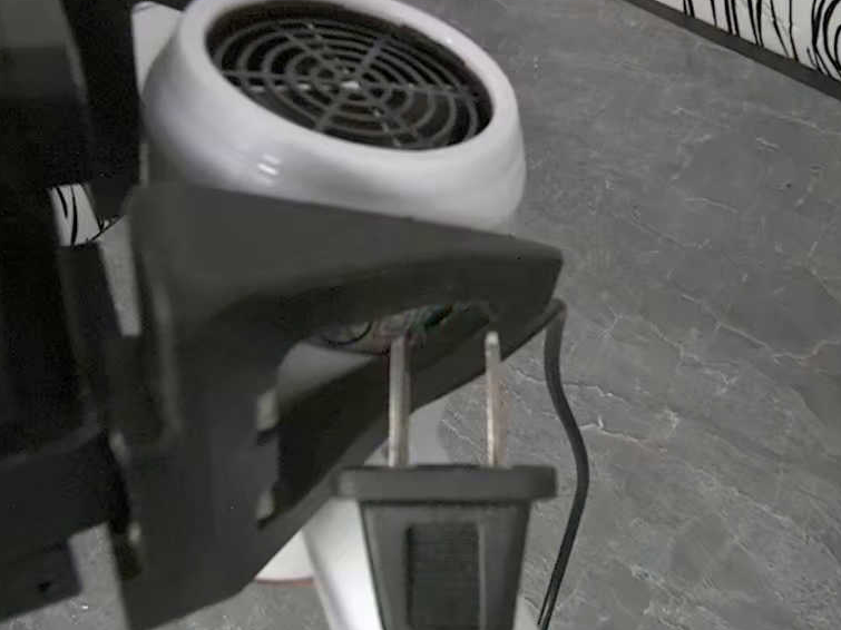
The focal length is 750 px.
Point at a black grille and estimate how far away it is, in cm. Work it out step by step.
Location: (349, 74)
Edges: (207, 40), (492, 111)
Span in the image = √((492 − 207)² + (111 − 40)²) = 294 px
Physical span ≈ 5.1 cm
Distance = focal length × physical span / span in the image = 750 × 5.1 / 294 = 13.0 cm
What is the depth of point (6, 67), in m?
0.10
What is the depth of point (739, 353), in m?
0.42
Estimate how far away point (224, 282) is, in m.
0.08
